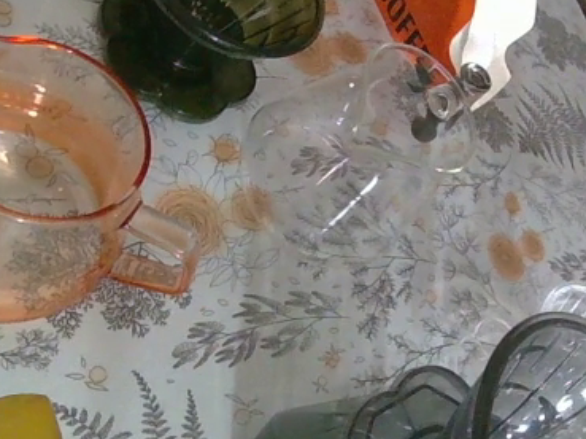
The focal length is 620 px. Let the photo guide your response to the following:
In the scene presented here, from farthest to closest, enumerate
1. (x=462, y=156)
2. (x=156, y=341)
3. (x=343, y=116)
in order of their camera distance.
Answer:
(x=462, y=156)
(x=343, y=116)
(x=156, y=341)

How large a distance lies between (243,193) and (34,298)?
0.13 metres

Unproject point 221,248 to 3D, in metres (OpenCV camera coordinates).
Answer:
(-0.038, 0.016, 0.345)

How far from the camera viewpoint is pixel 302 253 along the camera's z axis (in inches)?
14.59

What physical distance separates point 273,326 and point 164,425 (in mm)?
78

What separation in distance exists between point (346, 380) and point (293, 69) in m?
0.21

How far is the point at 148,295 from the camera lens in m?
0.31

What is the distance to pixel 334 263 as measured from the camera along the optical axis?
0.38 metres

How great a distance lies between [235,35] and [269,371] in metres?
0.19

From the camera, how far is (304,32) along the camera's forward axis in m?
0.33

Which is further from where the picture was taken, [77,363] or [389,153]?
[389,153]

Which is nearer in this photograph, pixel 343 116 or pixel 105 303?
pixel 105 303

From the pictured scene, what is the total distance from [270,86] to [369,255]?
0.13 m

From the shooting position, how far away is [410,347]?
0.39 meters

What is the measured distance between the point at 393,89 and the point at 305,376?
23.6 cm

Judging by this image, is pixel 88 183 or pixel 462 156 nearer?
pixel 88 183

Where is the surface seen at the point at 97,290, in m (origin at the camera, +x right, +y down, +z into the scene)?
(-0.091, 0.033, 0.302)

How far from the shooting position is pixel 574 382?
21.9 centimetres

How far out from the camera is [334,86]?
0.44 m

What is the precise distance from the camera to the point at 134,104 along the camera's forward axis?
0.24m

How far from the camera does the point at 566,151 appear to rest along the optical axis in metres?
0.59

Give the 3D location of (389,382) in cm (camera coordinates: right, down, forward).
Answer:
(5.8, 9.7, 37.0)

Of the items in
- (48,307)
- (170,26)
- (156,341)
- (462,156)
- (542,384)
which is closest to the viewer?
(542,384)
